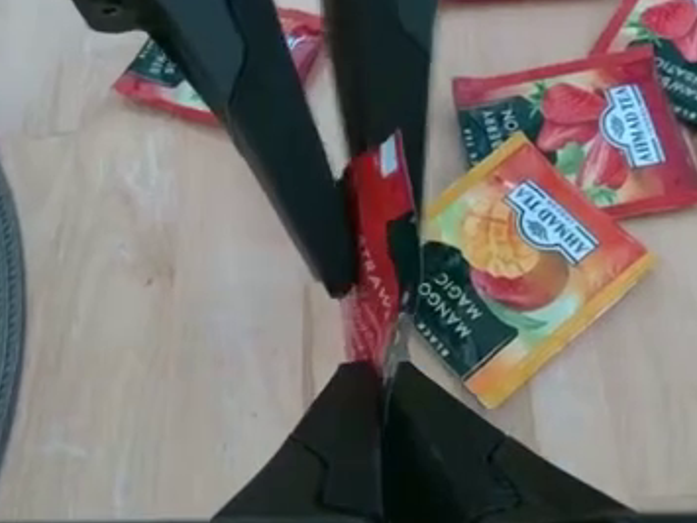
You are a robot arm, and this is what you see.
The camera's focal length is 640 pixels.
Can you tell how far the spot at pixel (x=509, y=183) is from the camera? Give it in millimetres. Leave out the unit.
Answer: 223
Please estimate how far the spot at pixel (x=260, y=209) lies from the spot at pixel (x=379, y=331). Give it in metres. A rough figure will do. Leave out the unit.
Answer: 0.14
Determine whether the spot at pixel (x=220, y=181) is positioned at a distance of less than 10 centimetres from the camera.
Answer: Nope
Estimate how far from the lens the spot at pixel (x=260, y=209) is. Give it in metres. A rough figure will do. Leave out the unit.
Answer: 0.23
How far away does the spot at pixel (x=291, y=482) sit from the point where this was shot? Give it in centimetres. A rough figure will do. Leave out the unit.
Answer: 6
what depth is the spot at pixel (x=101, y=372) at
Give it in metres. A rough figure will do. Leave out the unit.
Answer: 0.21
